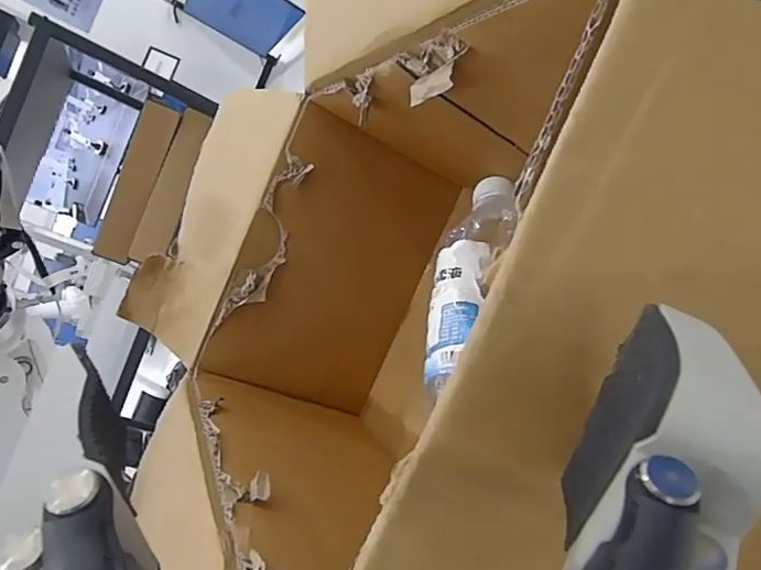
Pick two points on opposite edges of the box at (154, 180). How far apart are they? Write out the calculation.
Real size ≈ 28.7 cm
Edge pixels: (126, 262), (178, 112)
Size in pixels = sqrt((178 - 126)^2 + (262 - 112)^2) = 159 px
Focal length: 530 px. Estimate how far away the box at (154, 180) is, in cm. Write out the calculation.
Distance from the camera = focal length * real size / size in pixels = 530 * 28.7 / 159 = 95.7 cm
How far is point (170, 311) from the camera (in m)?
0.467
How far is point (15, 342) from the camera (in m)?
0.455
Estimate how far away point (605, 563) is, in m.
0.065
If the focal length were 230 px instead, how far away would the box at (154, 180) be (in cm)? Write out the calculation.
Distance from the camera = focal length * real size / size in pixels = 230 * 28.7 / 159 = 41.5 cm
